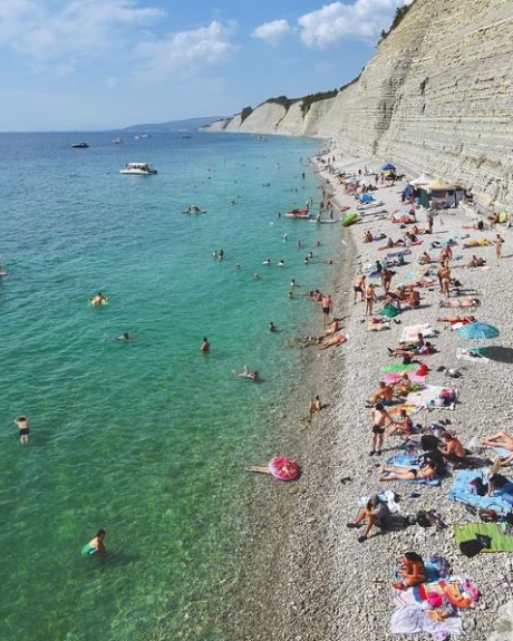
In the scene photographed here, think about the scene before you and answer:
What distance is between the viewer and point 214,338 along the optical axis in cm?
2507

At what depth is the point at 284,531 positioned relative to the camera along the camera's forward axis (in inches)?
528

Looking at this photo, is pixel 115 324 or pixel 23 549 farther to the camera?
pixel 115 324

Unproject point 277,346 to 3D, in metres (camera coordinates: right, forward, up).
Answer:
(0.94, 23.93, -1.17)

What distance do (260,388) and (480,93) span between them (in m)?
31.3

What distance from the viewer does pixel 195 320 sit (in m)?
27.4

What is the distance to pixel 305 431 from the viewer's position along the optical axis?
57.1ft

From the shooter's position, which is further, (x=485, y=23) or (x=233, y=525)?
(x=485, y=23)

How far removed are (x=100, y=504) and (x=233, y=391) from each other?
703 cm

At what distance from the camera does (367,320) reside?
24594 mm

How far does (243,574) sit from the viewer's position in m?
12.3

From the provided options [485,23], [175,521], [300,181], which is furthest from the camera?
[300,181]

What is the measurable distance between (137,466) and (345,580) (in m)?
7.25

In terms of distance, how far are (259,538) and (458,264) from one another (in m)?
21.3

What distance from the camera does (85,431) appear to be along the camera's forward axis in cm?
1775

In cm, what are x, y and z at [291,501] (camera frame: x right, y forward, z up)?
(96, 1442, -494)

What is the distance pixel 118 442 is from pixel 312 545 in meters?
7.51

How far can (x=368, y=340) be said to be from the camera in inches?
887

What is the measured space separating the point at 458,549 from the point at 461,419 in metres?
5.15

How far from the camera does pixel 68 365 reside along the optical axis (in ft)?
74.4

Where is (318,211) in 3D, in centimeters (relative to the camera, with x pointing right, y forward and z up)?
(639, 5358, 1129)

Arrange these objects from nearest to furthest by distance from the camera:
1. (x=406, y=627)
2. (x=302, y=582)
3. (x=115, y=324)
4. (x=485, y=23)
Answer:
1. (x=406, y=627)
2. (x=302, y=582)
3. (x=115, y=324)
4. (x=485, y=23)

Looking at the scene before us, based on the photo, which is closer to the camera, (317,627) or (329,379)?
(317,627)
